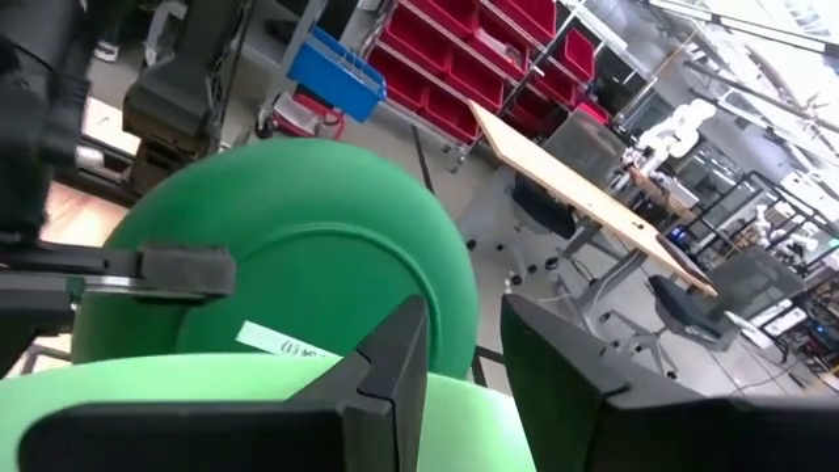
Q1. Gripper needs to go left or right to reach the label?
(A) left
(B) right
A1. (A)

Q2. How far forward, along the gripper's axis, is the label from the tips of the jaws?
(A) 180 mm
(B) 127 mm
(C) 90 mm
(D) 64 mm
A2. (D)

